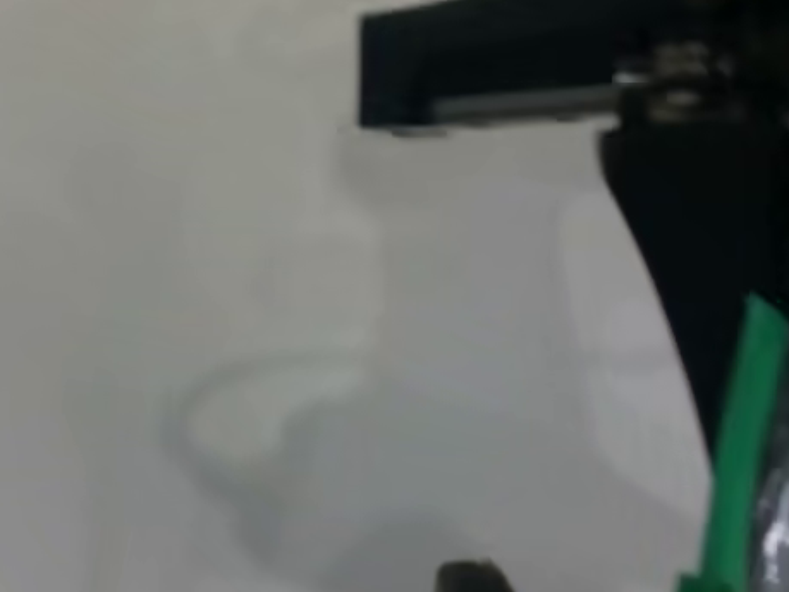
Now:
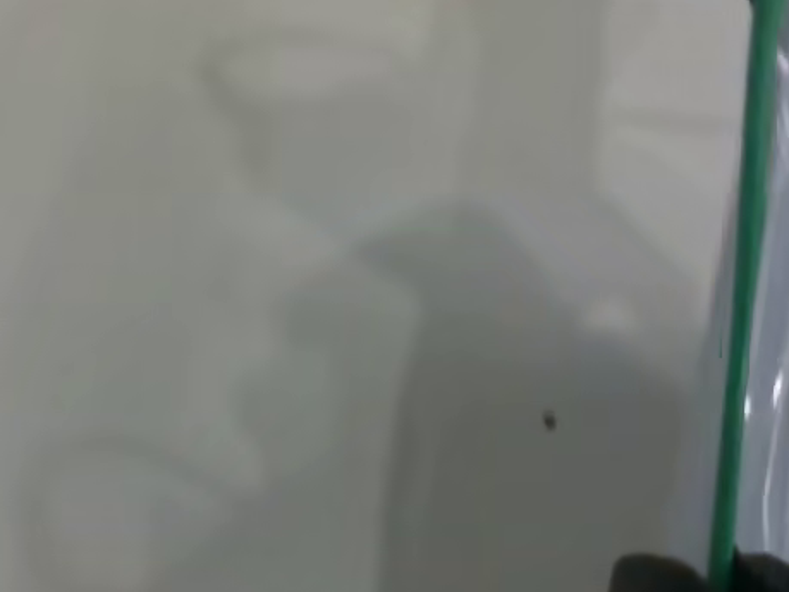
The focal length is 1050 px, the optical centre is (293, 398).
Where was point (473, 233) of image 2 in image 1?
[394, 385]
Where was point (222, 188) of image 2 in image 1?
[145, 375]
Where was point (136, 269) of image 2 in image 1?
[68, 473]
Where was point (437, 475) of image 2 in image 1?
out of view
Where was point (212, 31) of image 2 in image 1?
[123, 214]
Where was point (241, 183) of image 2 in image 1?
[163, 367]
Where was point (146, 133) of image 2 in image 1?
[68, 329]
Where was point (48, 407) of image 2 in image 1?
out of view
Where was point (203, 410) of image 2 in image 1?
out of view
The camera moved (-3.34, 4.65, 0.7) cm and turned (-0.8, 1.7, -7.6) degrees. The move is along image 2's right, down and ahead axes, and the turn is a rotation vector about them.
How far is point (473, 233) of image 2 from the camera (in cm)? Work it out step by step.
Same point in image 1: (394, 385)
Lens distortion: small
With the camera's turn undone = (394, 385) rotated by (0.8, -1.7, 7.6) degrees = (365, 382)
Shift in y = 382 − 233 = 149 px
Pixels from centre = 382 − 398 = -16 px
Depth = (focal length × move down − pixels from centre × move ahead) ÷ shift = (1050 × 4.65 − (-16) × 0.7) ÷ 149 = (4882.5 − (-11.2)) ÷ 149 = 4893.7 ÷ 149 = 32.8 cm
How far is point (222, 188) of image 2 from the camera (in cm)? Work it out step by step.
Same point in image 1: (145, 375)
Lens distortion: small
With the camera's turn undone = (145, 375) rotated by (0.8, -1.7, 7.6) degrees = (118, 339)
Shift in y = 339 − 188 = 151 px
Pixels from centre = 339 − 398 = -59 px
Depth = (focal length × move down − pixels from centre × move ahead) ÷ shift = (1050 × 4.65 − (-59) × 0.7) ÷ 151 = (4882.5 − (-41.3)) ÷ 151 = 4923.8 ÷ 151 = 32.6 cm
